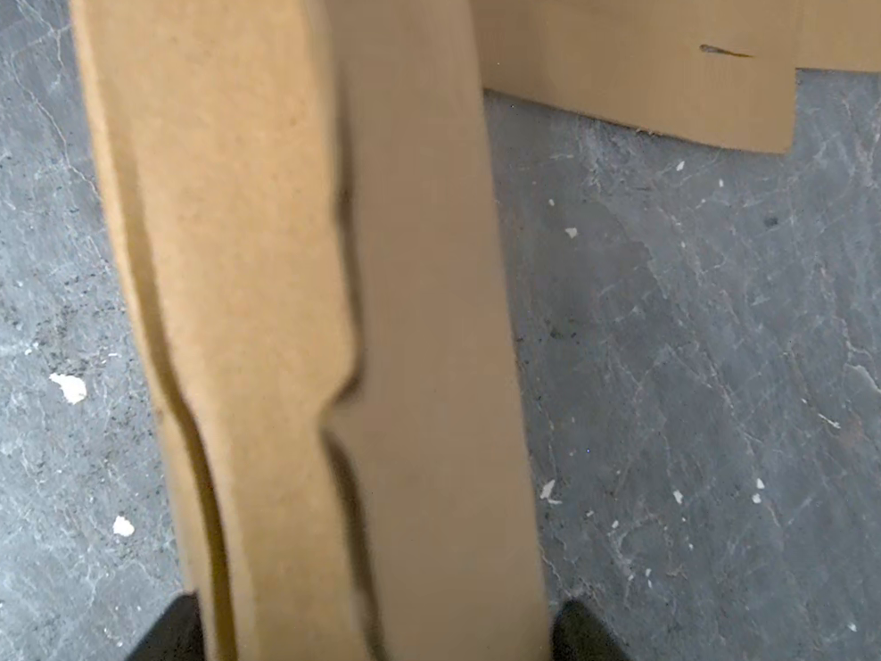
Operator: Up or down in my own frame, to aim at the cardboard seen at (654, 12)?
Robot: It's up.
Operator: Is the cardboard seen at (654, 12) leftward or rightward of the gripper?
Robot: The cardboard seen at (654, 12)? right.
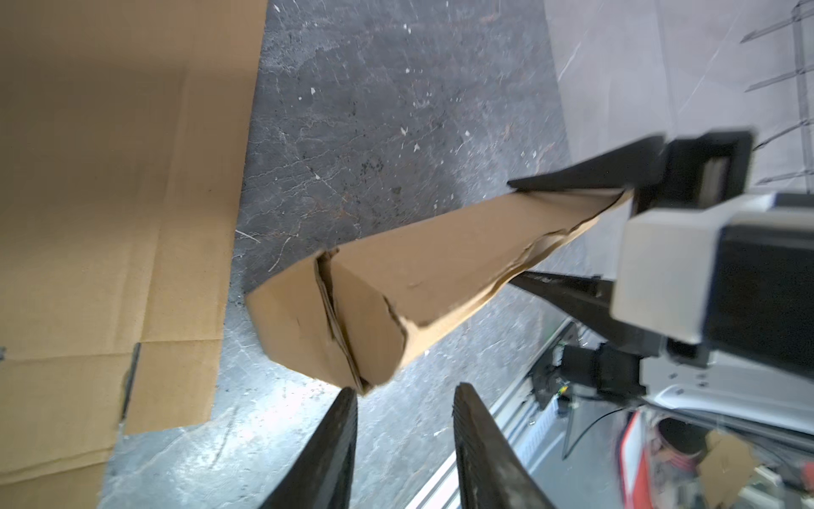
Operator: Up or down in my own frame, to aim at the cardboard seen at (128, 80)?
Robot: It's up.
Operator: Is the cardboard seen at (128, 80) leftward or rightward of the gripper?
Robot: The cardboard seen at (128, 80)? left.
